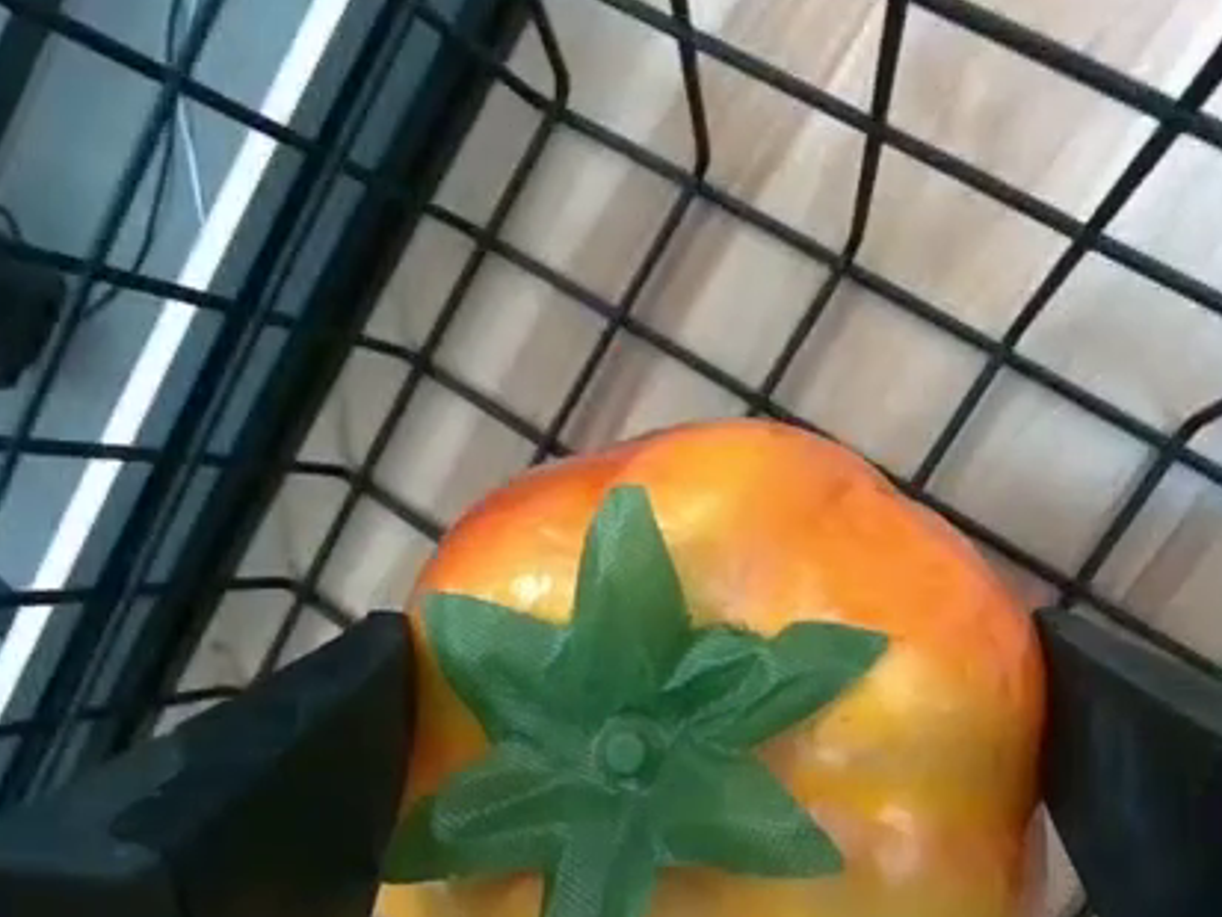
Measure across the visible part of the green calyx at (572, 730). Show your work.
Physical size ≈ 4.2 cm
Edges: (430, 643), (808, 875)
Size in the image = √((808 - 430)² + (875 - 643)²) = 444 px
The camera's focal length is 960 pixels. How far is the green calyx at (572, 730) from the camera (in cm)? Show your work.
Depth = focal length · physical size / size in the image = 960 · 4.2 / 444 = 9.1 cm
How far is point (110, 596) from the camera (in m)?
0.170
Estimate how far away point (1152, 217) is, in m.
0.141
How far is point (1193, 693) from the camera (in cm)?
8.3
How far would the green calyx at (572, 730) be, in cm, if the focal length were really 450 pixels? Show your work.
Depth = focal length · physical size / size in the image = 450 · 4.2 / 444 = 4.3 cm
